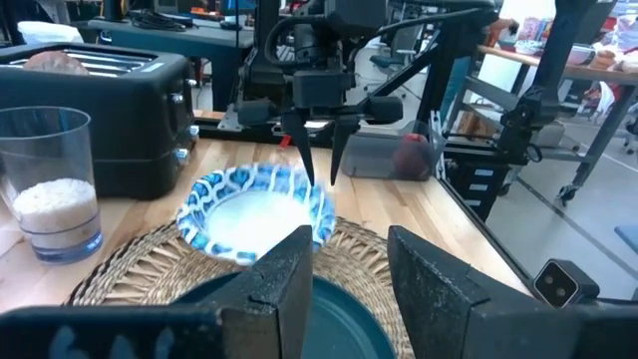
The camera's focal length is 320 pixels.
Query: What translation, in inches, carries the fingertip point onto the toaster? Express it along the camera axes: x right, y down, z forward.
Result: [-9.4, -5.0, 11.0]
